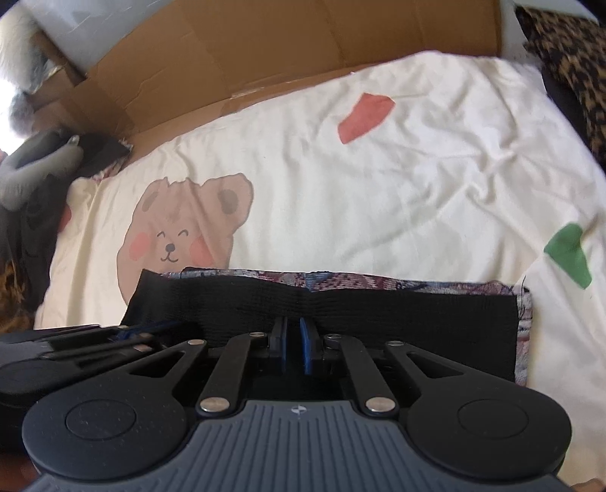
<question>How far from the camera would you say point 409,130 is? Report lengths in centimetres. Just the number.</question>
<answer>22.3</answer>
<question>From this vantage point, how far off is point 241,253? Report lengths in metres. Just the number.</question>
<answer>0.235</answer>
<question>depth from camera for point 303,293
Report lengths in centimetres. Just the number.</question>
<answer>14.6</answer>
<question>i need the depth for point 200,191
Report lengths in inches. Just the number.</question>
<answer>11.6</answer>
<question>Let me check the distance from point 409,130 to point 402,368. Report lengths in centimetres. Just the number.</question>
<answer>21.9</answer>
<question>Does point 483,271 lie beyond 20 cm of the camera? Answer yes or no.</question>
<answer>No</answer>
